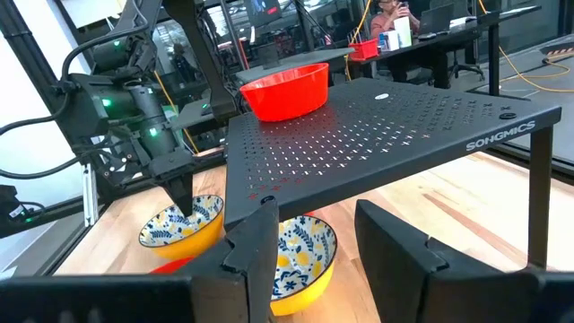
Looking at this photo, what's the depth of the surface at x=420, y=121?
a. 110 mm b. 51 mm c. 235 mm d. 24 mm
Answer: c
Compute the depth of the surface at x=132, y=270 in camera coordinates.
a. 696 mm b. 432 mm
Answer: b
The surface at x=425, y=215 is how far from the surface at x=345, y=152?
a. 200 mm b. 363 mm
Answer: a
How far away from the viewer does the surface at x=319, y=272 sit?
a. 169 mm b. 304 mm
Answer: b
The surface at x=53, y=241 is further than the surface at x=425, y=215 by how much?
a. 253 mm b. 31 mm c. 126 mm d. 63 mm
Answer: a
